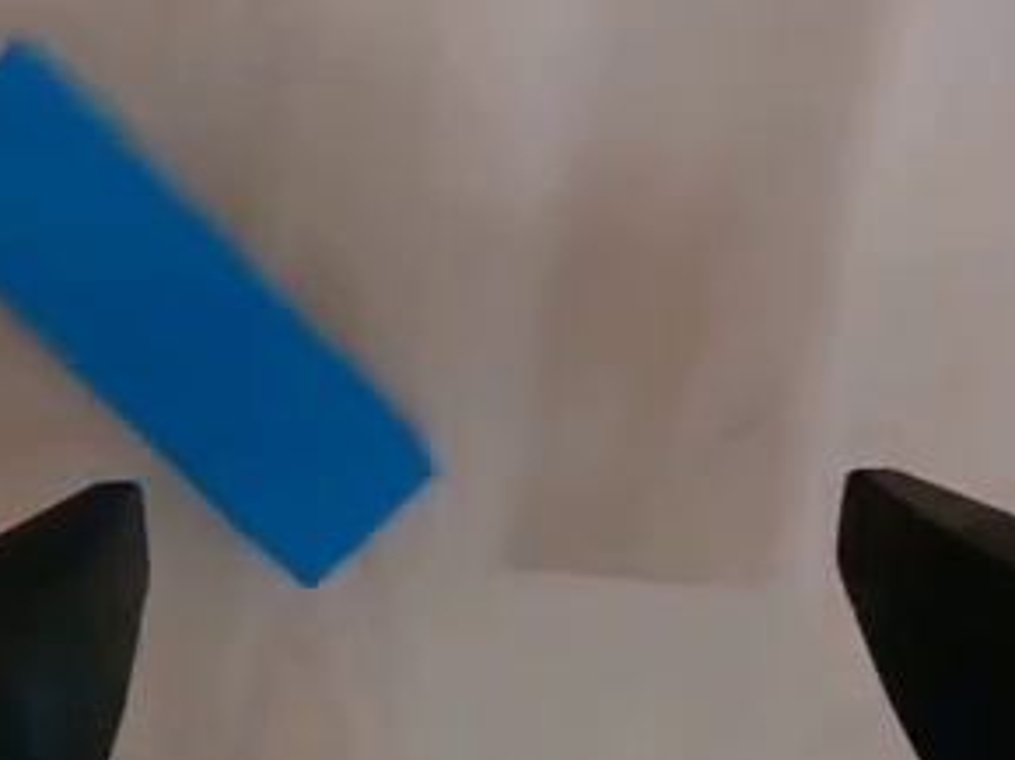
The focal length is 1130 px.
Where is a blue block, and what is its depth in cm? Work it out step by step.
Position in the image: (29, 187)
Edge pixels: (95, 387), (232, 251)
Apparent size = sqrt((232 - 95)**2 + (387 - 251)**2) = 193 px
Physical size ~ 2.8 cm
Distance from the camera = focal length * physical size / apparent size = 1130 * 2.8 / 193 = 16.4 cm
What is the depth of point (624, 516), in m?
0.191
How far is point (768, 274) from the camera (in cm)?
18.4
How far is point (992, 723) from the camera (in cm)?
8.3
